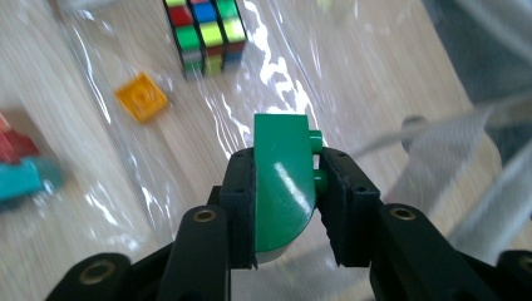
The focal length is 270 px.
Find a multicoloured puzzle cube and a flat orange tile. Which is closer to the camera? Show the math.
Multicoloured puzzle cube: pixel (205, 31), depth ≈ 21.0 cm
Flat orange tile: pixel (141, 95), depth ≈ 23.3 cm
Comparison: 21.0 < 23.3
Closer to the camera: multicoloured puzzle cube
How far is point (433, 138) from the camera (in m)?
0.309
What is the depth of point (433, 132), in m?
0.310
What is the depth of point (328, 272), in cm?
26.8
